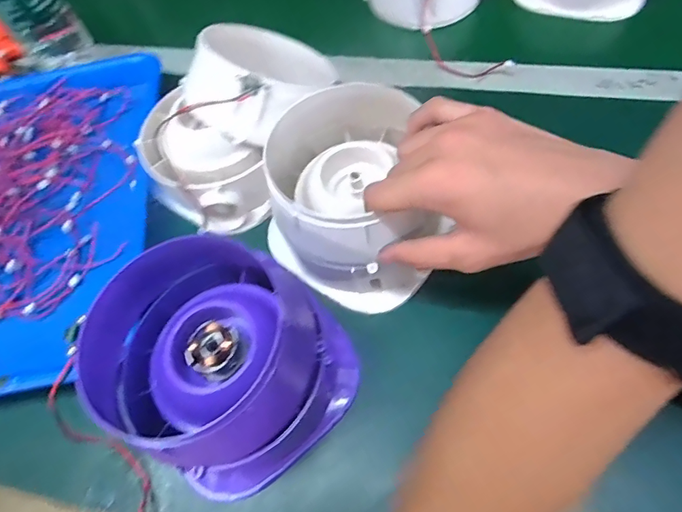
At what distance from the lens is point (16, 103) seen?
18.48 inches

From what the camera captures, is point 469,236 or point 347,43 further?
point 347,43

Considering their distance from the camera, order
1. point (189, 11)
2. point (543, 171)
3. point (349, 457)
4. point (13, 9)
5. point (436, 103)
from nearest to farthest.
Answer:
point (543, 171) → point (436, 103) → point (349, 457) → point (13, 9) → point (189, 11)

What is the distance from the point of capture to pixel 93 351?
26.1cm

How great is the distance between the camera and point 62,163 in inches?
17.50

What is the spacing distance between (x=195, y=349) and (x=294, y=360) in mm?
58

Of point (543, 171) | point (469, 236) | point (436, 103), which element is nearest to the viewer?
point (543, 171)

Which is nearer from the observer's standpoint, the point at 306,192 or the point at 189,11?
the point at 306,192

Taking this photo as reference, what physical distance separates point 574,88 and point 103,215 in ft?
1.471

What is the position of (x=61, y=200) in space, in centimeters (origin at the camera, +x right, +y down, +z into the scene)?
(-25.3, -5.1, 42.4)

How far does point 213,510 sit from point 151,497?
0.042 meters

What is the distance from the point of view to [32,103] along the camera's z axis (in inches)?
18.62

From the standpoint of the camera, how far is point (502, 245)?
230mm

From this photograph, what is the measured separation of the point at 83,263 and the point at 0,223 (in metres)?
0.092

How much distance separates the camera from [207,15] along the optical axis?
43.09 inches

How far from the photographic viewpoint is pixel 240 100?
1.095 ft

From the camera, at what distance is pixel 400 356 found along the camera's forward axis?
327 millimetres

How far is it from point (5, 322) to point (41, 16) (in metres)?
0.301

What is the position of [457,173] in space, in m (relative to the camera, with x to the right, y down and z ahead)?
(0.061, -0.043, 0.228)

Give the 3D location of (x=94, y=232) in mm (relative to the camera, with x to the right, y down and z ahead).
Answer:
(-210, -21, 397)

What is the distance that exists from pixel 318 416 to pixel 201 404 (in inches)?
3.18

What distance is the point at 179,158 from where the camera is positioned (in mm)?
362

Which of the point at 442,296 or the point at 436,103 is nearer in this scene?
the point at 436,103
